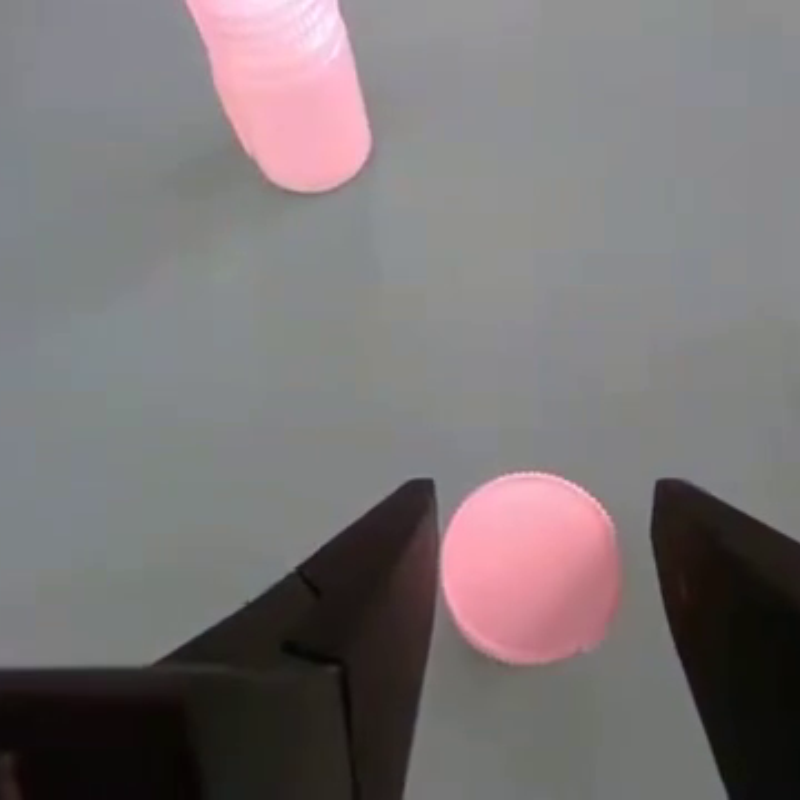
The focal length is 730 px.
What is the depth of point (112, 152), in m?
0.21
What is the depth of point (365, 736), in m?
0.07
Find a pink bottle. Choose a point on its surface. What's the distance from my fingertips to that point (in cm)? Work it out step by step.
Where the fingertips would meet: at (563, 521), depth: about 10.9 cm
Pink bottle: at (278, 41), depth: about 15.8 cm
Ahead = object depth - fingertip depth = 15.8 - 10.9 = 4.9 cm
Right of the fingertips: about -5.7 cm
Down from the fingertips: about -9.7 cm
Straight-line distance = sqrt(ahead^2 + right^2 + down^2) = sqrt(4.9^2 + (-5.7)^2 + (-9.7)^2) = 12.3 cm
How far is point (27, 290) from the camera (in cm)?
19.2
